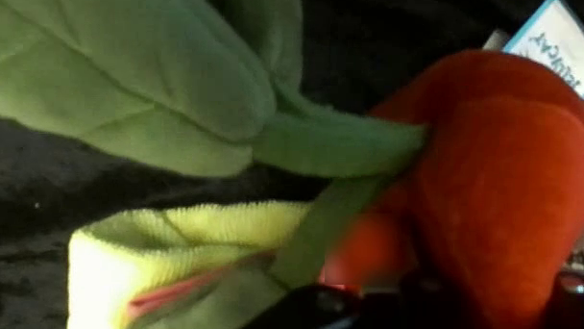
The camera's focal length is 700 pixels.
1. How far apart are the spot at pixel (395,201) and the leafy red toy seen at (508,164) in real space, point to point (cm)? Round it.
3 cm
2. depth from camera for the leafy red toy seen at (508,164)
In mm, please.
137 mm
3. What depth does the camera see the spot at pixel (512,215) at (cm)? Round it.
13 cm
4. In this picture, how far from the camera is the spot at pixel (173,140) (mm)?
170 mm
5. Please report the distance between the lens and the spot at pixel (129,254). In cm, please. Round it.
21 cm
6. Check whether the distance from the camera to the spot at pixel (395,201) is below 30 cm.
yes
